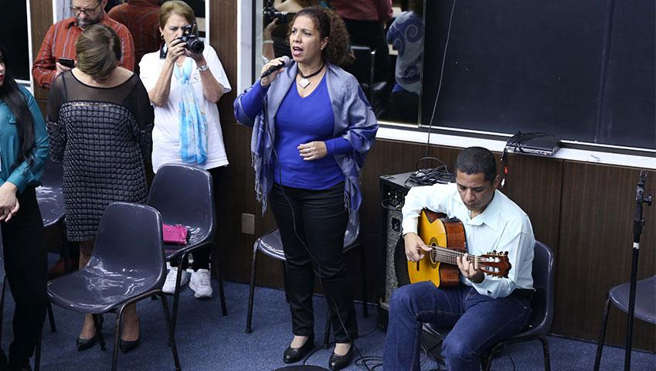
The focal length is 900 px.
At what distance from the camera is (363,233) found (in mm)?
4891

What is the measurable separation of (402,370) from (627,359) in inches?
36.2

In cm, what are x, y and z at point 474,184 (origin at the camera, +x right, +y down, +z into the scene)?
(57, 0, 353)

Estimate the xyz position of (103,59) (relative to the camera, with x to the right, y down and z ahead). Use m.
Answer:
(-1.00, -0.56, 4.04)

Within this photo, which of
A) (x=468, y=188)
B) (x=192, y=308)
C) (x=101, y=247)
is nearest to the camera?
(x=468, y=188)

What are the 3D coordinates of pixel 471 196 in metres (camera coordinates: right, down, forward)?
(0.56, 0.04, 3.54)

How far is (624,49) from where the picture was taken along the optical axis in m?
4.31

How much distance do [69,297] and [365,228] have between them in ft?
5.40

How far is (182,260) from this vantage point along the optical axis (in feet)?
14.8

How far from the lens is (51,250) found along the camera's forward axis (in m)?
5.80

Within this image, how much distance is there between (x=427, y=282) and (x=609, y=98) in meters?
1.41

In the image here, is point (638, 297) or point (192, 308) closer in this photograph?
point (638, 297)

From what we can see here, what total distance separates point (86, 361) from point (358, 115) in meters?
1.76

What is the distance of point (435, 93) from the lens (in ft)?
15.6

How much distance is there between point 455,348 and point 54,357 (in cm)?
204

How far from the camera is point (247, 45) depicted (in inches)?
199

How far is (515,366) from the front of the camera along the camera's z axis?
4.29 meters

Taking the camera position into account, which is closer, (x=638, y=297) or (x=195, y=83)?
(x=638, y=297)

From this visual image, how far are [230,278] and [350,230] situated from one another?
104 cm

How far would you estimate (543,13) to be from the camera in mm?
4441

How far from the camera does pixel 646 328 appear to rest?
4410 mm

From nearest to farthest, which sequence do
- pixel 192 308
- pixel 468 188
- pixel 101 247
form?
pixel 468 188 < pixel 101 247 < pixel 192 308

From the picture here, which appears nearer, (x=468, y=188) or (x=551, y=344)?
(x=468, y=188)
